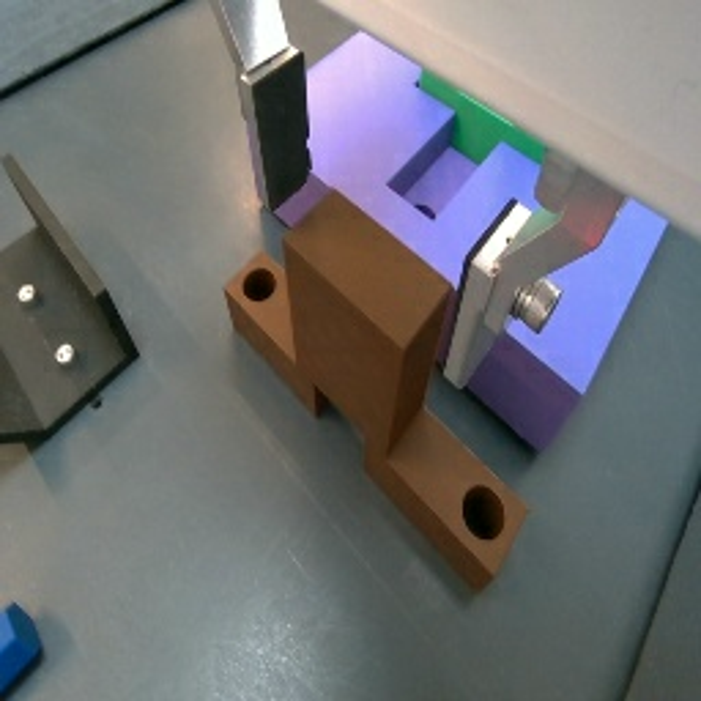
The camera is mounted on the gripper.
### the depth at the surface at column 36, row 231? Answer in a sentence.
The estimated depth of the surface at column 36, row 231 from the camera is 29.5 centimetres.

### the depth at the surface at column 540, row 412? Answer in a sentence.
The estimated depth of the surface at column 540, row 412 from the camera is 21.3 centimetres.

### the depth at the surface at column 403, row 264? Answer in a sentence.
The estimated depth of the surface at column 403, row 264 from the camera is 15.9 centimetres.

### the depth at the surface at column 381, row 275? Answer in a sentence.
The estimated depth of the surface at column 381, row 275 from the camera is 15.7 centimetres.

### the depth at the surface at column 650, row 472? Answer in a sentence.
The estimated depth of the surface at column 650, row 472 from the camera is 23.1 centimetres.

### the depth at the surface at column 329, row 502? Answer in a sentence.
The estimated depth of the surface at column 329, row 502 from the camera is 22.3 centimetres.

